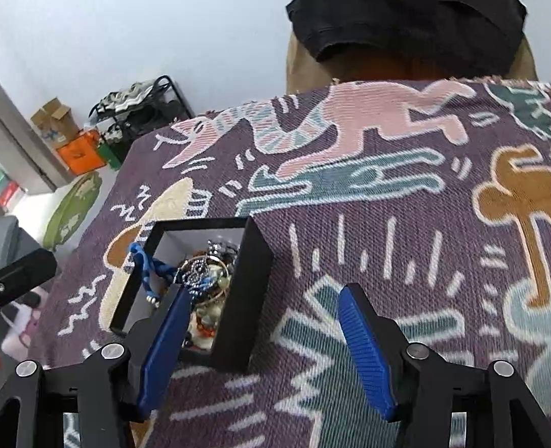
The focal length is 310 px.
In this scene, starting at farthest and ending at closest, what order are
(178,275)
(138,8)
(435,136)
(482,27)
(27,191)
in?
(27,191), (138,8), (482,27), (435,136), (178,275)

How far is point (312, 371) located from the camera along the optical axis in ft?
0.695

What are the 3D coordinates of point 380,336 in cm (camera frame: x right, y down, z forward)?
(3.1, 3.4, 8.5)

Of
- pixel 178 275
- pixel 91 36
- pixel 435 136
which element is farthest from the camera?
pixel 91 36

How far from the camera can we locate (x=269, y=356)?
0.230 m

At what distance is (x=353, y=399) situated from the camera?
0.190m

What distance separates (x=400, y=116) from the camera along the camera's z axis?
35.8cm

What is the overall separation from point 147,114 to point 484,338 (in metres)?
1.940

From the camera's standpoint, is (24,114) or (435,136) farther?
(24,114)

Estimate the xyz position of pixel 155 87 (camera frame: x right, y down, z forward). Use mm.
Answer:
(-685, -781, 1577)

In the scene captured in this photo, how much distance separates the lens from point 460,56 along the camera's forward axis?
41.4 centimetres

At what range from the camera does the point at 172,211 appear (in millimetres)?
381

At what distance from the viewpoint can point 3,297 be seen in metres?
0.115

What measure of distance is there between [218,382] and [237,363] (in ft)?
0.112

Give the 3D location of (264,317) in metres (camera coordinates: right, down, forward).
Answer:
(-0.009, 0.078, 0.253)

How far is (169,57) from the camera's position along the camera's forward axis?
1580 mm

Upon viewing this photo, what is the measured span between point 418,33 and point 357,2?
0.410 ft

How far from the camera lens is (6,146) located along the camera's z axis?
6.553ft

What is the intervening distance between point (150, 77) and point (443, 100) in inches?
73.07

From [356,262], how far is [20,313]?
1.506m

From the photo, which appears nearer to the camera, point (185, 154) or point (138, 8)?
point (185, 154)

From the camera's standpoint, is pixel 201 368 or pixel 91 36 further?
pixel 91 36

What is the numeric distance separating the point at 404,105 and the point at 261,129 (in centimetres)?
20.2
